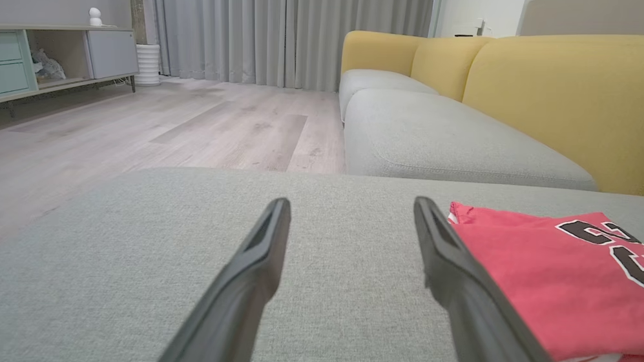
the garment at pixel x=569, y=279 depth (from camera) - 22.3 centimetres.
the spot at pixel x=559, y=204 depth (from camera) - 40.6 centimetres.
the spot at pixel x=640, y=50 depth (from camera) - 65.3 centimetres.
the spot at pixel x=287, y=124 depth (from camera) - 212.2 centimetres.
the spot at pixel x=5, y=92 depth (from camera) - 162.4 centimetres.
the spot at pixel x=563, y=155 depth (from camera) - 83.4 centimetres.
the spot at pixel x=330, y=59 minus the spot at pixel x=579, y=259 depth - 327.1 centimetres.
